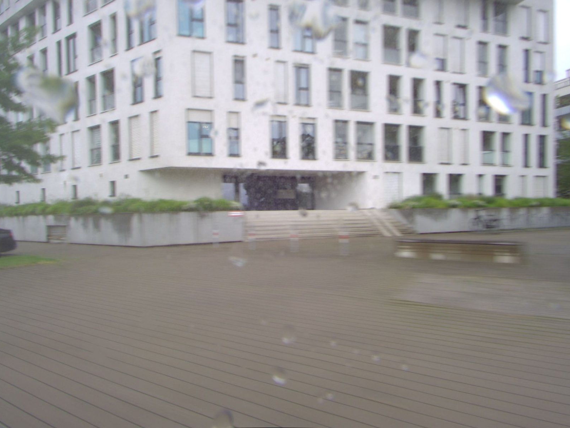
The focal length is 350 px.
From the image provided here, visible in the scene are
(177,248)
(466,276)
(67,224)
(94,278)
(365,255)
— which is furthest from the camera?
(67,224)

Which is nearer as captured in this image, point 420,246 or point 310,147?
point 420,246

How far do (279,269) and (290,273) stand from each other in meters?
0.55

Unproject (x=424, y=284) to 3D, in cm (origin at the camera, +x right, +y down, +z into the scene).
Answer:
(273, 132, 698)

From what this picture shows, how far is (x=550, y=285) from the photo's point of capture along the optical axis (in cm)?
670

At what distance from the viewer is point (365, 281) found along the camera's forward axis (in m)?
7.24

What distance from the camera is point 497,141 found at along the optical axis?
25.2m

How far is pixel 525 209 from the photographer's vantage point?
21.5m

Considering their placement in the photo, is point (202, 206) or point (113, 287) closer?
point (113, 287)

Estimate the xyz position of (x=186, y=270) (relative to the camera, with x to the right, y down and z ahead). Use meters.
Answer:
(-2.54, 1.40, 8.91)

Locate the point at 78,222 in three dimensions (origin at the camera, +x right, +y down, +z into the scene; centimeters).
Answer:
(-994, 40, 1646)

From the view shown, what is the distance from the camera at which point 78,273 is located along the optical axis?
354 inches

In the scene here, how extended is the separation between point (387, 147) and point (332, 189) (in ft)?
15.8

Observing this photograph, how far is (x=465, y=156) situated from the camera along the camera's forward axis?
24236 millimetres

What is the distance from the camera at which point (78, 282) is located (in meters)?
7.74

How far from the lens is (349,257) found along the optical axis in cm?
1057

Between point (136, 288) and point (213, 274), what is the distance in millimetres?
1861

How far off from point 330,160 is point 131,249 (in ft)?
39.1

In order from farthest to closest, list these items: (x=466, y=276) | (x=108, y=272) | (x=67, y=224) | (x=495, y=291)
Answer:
1. (x=67, y=224)
2. (x=108, y=272)
3. (x=466, y=276)
4. (x=495, y=291)

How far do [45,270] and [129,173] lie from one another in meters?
10.8

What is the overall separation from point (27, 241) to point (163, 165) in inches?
353

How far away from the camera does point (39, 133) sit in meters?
9.82

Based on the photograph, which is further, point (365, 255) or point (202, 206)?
point (202, 206)
